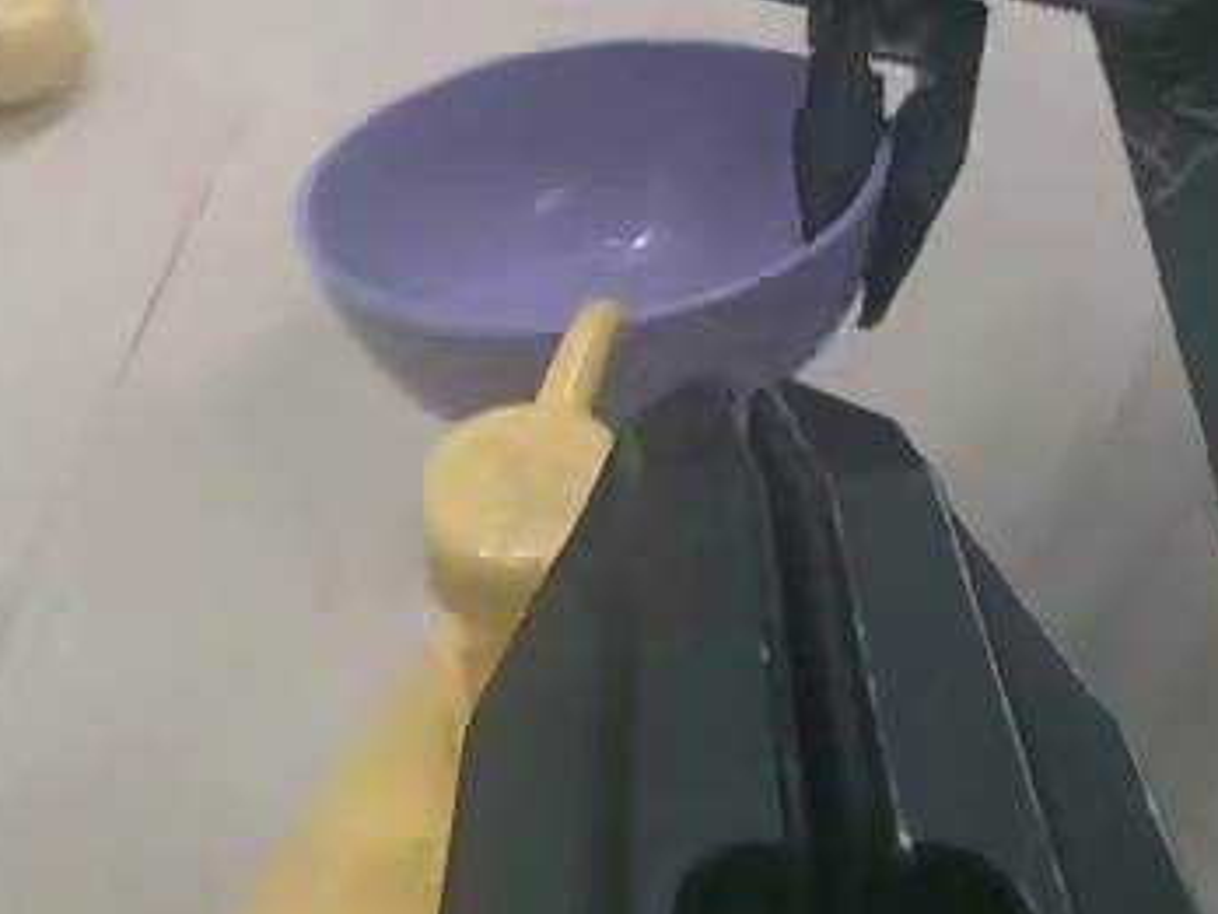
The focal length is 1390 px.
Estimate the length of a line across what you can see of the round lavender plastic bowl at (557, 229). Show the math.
Physical span ≈ 12.8 cm
Opposite edges: (299, 229), (869, 229)
Apparent span = 869 - 299 = 570 px
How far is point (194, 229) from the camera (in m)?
0.541
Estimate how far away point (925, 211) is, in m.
0.312
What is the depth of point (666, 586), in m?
0.069
